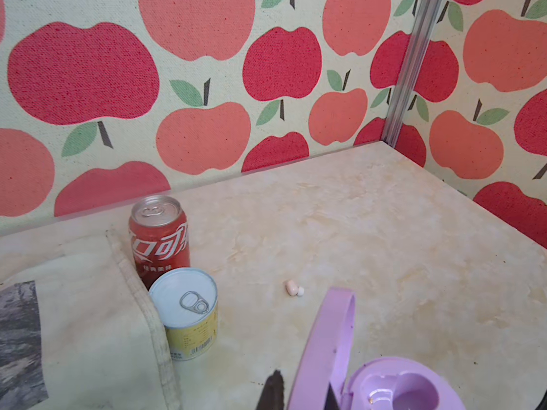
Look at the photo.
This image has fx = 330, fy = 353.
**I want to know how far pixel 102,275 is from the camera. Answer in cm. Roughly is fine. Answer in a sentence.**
The range from the camera to pixel 102,275 is 40 centimeters.

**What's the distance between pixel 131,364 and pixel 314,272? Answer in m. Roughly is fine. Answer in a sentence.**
A string stretched from pixel 131,364 to pixel 314,272 would measure 0.27 meters.

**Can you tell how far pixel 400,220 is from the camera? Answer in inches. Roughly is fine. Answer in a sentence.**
The camera sees pixel 400,220 at a depth of 24 inches.

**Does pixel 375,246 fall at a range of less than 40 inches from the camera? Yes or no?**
Yes.

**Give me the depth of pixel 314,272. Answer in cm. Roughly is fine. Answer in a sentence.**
The depth of pixel 314,272 is 50 centimeters.

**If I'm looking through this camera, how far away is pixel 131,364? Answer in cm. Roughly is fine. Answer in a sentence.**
The range from the camera to pixel 131,364 is 31 centimeters.

